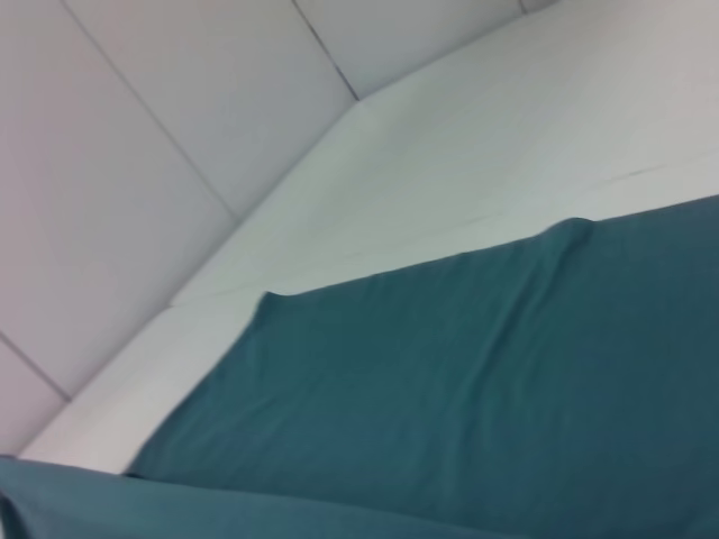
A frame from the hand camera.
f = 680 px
camera-to-pixel (53, 241) distance (millimetres):
935
depth difference (pixel (83, 375) farther than pixel (424, 245)) (millimetres):
310
pixel (440, 209) z-depth (millimetres):
680
direct distance pixel (424, 245)–pixel (53, 241) (millimetres):
566
distance camera to pixel (630, 345) (millimetres):
360
